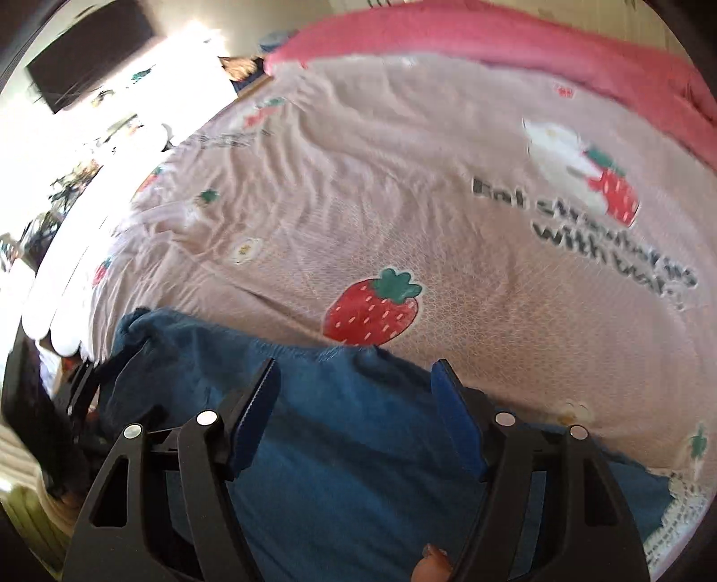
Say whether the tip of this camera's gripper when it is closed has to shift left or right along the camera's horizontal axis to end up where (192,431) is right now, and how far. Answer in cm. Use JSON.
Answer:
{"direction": "left", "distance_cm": 5.0}

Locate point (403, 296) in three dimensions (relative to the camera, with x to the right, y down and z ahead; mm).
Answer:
(33, 1, 190)

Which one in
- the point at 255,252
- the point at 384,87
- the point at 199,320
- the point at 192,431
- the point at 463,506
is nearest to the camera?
the point at 192,431

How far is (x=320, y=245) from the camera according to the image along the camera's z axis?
0.234 metres

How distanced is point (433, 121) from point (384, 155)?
0.086m

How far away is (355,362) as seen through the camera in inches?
5.93

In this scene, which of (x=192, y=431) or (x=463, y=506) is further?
(x=463, y=506)

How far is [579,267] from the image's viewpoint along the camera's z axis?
15.6 cm

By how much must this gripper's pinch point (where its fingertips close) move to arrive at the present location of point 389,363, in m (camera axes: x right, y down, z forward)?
(0.017, 0.001, 0.016)

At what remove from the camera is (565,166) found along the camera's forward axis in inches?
7.70

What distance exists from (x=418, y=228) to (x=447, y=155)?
103 mm

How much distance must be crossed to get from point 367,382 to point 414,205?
0.503ft

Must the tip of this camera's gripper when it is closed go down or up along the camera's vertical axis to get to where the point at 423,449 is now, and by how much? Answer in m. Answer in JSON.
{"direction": "down", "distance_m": 0.044}

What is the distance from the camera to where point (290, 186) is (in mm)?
286

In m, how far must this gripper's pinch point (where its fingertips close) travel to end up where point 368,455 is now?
0.051

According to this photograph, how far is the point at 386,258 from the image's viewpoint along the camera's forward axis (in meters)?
0.209

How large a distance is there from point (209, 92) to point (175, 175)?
48.27 inches

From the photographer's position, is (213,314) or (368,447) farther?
(213,314)

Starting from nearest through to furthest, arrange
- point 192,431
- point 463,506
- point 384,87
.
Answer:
point 192,431 < point 463,506 < point 384,87

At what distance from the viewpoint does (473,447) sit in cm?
6.8

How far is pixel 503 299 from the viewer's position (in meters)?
0.166

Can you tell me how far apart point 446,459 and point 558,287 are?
137mm

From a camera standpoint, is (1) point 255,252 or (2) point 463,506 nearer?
(2) point 463,506

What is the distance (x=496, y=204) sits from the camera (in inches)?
7.90

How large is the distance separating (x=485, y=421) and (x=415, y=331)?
0.346ft

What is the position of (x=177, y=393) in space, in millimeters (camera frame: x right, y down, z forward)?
(-142, 79, 175)

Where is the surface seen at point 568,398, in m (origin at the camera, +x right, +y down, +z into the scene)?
(0.129, 0.063, 0.121)
